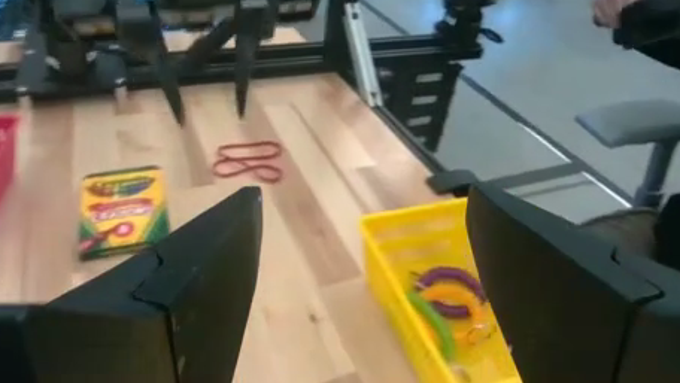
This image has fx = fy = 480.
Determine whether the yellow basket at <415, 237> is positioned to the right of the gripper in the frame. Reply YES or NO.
YES
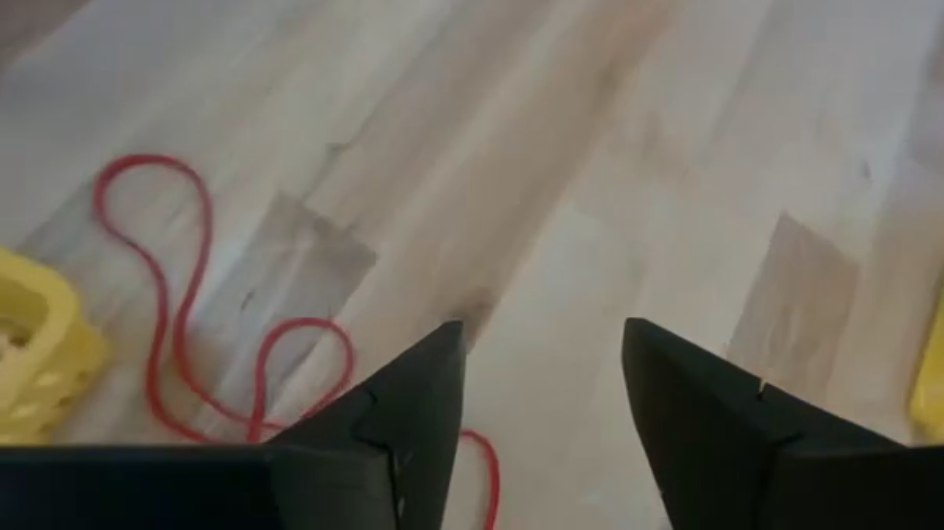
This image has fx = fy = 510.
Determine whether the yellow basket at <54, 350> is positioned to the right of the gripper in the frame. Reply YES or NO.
NO
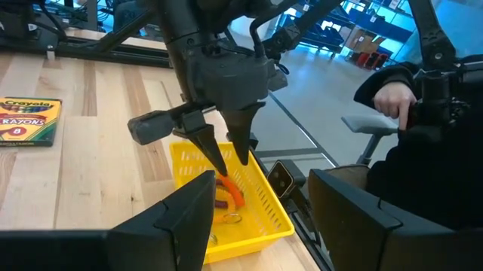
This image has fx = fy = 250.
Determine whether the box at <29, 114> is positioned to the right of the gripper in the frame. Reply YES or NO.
NO
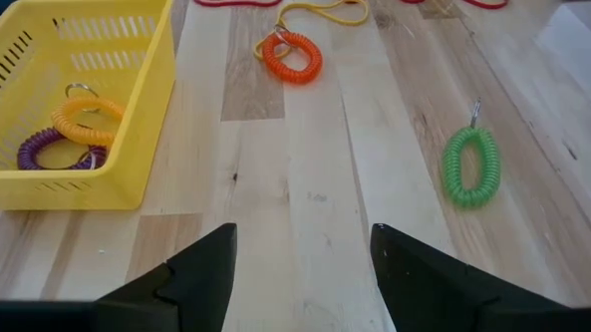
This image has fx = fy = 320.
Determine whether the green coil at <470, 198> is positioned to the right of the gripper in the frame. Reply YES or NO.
YES
